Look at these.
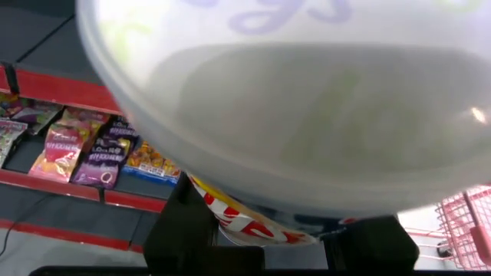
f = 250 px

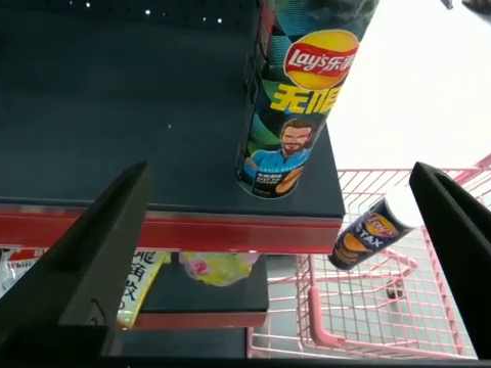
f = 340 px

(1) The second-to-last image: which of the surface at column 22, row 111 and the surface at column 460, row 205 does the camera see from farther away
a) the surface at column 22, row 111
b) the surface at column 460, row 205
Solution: a
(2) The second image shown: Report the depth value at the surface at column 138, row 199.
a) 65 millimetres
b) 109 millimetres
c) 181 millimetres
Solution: b
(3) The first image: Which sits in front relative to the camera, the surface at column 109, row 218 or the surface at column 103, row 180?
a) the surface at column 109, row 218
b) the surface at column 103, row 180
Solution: b
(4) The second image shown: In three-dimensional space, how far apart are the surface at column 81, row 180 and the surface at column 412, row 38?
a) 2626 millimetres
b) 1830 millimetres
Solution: a
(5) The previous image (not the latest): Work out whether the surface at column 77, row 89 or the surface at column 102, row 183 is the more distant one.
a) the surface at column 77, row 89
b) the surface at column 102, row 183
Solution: b
